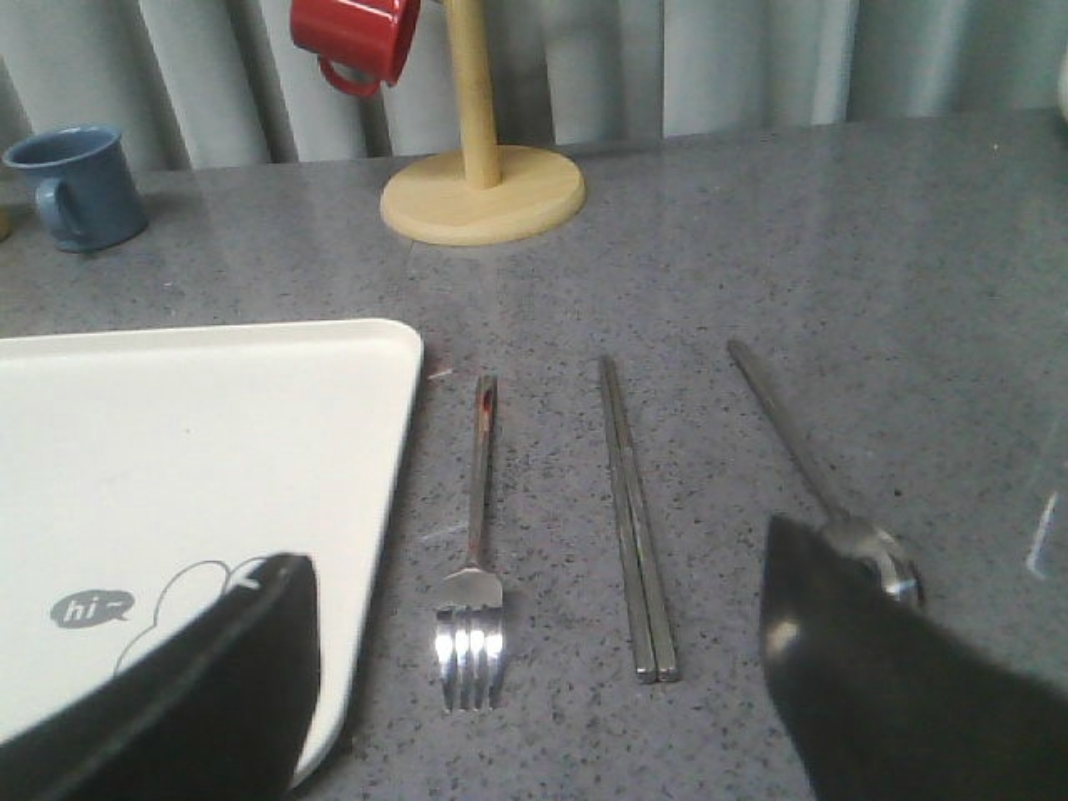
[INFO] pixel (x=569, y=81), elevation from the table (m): 0.044
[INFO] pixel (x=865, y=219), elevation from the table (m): 0.000
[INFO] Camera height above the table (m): 0.250
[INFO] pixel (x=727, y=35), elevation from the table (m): 0.070
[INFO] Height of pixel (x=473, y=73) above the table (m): 0.087
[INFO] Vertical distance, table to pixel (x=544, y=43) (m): 0.072
